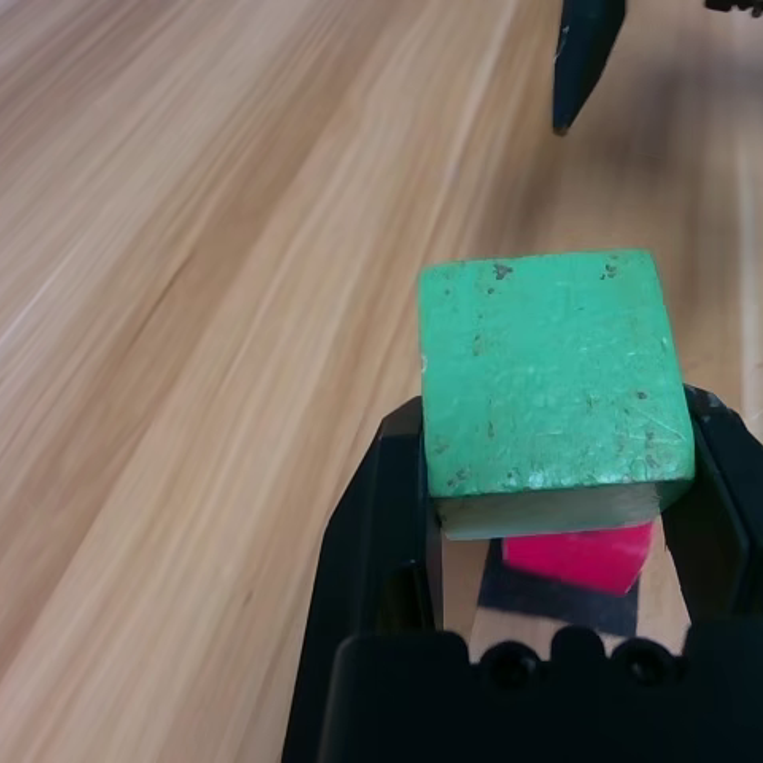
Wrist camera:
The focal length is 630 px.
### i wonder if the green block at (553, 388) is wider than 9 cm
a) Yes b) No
b) No

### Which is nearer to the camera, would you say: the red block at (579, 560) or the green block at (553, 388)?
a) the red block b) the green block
b) the green block

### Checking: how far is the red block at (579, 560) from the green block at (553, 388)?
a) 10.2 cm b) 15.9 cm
a) 10.2 cm

